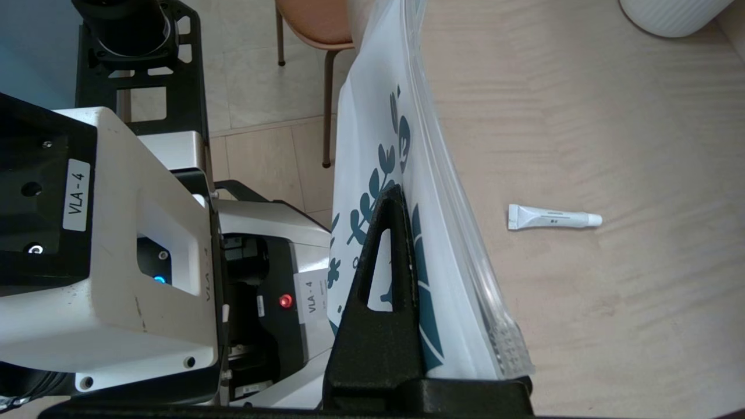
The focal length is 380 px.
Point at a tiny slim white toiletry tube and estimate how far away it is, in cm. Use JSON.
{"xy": [526, 217], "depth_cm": 29.0}
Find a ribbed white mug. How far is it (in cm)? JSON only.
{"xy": [671, 18], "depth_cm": 35.6}
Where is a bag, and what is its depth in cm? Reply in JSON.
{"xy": [381, 123], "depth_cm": 14.5}
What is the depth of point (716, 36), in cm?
38.3
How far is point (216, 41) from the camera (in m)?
1.304
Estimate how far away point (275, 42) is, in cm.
131.2
